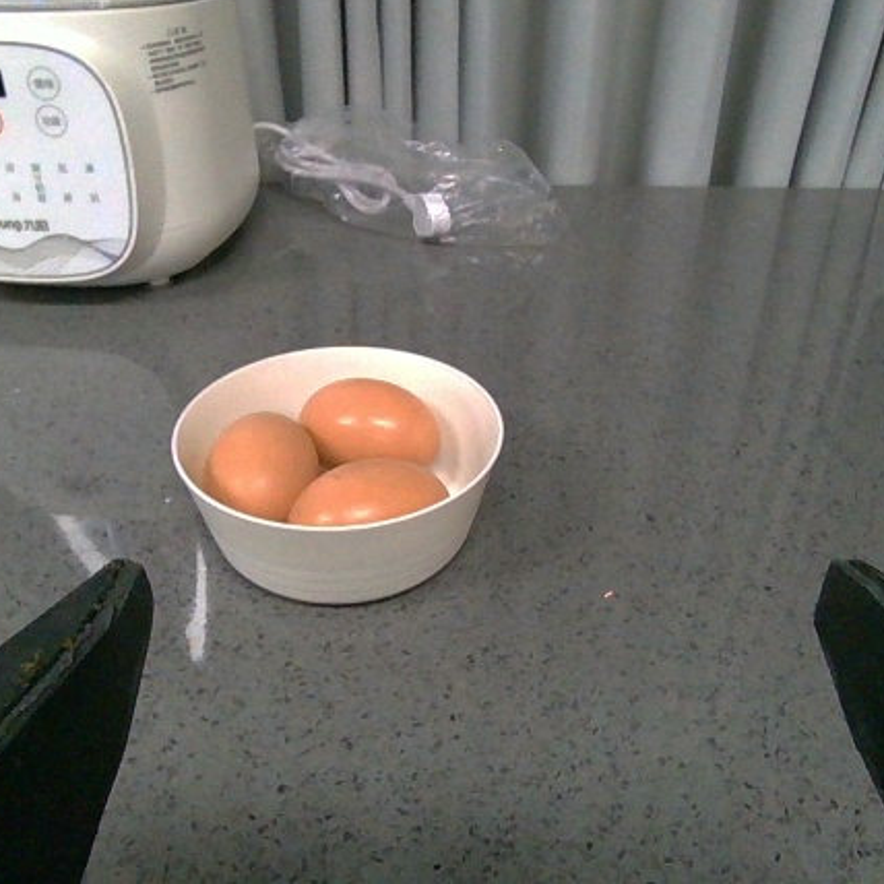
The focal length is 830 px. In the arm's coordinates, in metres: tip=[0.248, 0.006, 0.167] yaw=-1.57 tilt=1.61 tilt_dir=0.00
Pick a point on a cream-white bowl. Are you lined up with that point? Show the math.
Cream-white bowl: at (339, 544)
Going straight down, the gripper lands: below the picture
Error right in the picture ~ -0.030 m
Error up in the picture ~ 0.126 m
Picture right, in the arm's axes = (cos(yaw), sin(yaw)) = (cos(-1.57), sin(-1.57)) = (0.001, -1.000)
Picture up, in the arm's axes = (-sin(yaw), cos(yaw)) = (1.000, 0.001)
Move = error right * picture right + error up * picture up = -0.030 * (0.001, -1.000) + 0.126 * (1.000, 0.001) = (0.126, 0.030) m
New position = tip + move = (0.248, 0.006) + (0.126, 0.030) = (0.374, 0.036) m
Distance to move = sqrt(0.126**2 + 0.030**2) = 0.130 m
Lined up (within 0.02 m)? 0.130 >= 0.02, so no
